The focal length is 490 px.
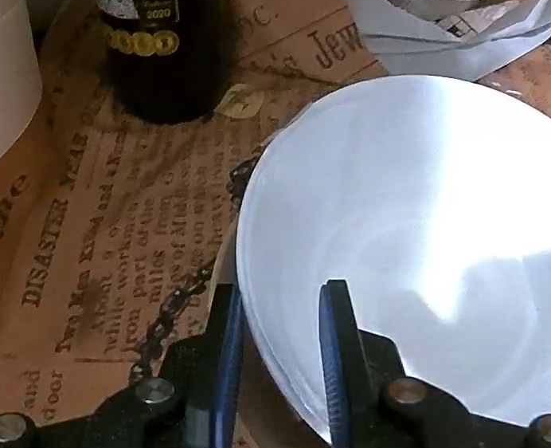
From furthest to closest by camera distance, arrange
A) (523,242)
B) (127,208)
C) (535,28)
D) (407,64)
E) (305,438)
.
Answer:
(535,28), (407,64), (127,208), (523,242), (305,438)

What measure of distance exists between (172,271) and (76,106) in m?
0.12

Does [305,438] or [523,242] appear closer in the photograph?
[305,438]

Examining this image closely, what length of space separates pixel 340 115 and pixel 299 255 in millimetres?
46

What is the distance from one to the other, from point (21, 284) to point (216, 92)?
15.1cm

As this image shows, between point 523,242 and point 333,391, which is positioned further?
point 523,242

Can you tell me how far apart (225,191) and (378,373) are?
6.22 inches

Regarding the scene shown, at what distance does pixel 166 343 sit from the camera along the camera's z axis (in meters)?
0.18

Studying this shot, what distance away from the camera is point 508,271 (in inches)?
6.39

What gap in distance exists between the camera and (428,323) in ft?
0.53

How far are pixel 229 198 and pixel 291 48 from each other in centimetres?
10.4

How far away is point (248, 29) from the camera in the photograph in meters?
0.27

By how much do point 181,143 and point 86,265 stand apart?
87 mm

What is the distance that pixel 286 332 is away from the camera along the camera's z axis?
0.14 meters

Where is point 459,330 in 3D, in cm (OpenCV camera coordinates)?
(6.3, 3.8, 15.7)

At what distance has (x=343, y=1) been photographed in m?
0.27

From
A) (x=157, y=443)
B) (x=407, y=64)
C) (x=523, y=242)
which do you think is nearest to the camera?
(x=157, y=443)

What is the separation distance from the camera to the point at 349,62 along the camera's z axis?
0.28 m

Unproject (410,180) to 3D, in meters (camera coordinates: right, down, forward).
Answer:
(0.049, -0.015, 0.172)

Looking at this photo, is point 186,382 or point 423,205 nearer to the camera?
point 186,382

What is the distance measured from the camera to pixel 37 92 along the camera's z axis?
20.9 cm

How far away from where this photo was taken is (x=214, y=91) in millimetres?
271

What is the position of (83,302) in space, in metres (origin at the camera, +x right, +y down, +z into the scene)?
(-0.083, 0.035, 0.198)
